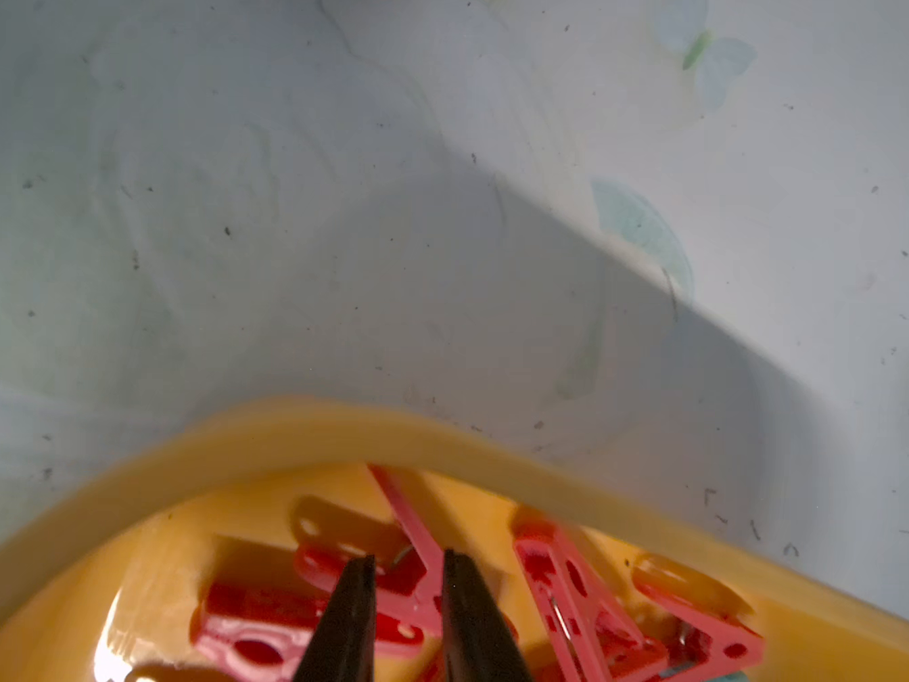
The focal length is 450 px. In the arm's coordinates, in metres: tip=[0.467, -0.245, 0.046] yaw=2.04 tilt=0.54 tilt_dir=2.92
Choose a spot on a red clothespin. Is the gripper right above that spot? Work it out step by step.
Red clothespin: pixel (406, 582)
Where the gripper would land: (376, 504)
Gap right in the picture ≈ 0.007 m
Gap up in the picture ≈ -0.021 m
Picture right, in the arm's axes = (cos(yaw), sin(yaw)) = (cos(2.04), sin(2.04)) = (-0.452, 0.892)
Picture up, in the arm's axes = (-sin(yaw), cos(yaw)) = (-0.892, -0.452)
Move = gap right × picture right + gap up × picture up = 0.007 × (-0.452, 0.892) + (-0.021) × (-0.892, -0.452) = (0.016, 0.016) m
Target = tip + move = (0.467, -0.245) + (0.016, 0.016) = (0.483, -0.229) m
Distance to move = √(0.016² + 0.016²) = 0.023 m
Lined up (within 0.02 m)? 0.023 ≥ 0.02, so no
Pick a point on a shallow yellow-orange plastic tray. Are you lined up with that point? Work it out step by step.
Shallow yellow-orange plastic tray: pixel (78, 604)
Where the gripper would land: (376, 504)
Gap right in the picture ≈ -0.067 m
Gap up in the picture ≈ -0.010 m
Picture right, in the arm's axes = (cos(yaw), sin(yaw)) = (cos(2.04), sin(2.04)) = (-0.452, 0.892)
Picture up, in the arm's axes = (-sin(yaw), cos(yaw)) = (-0.892, -0.452)
Move = gap right × picture right + gap up × picture up = -0.067 × (-0.452, 0.892) + (-0.010) × (-0.892, -0.452) = (0.039, -0.055) m
Target = tip + move = (0.467, -0.245) + (0.039, -0.055) = (0.506, -0.300) m
Distance to move = √(0.039² + (-0.055)²) = 0.067 m
Lined up (within 0.02 m)? 0.067 ≥ 0.02, so no
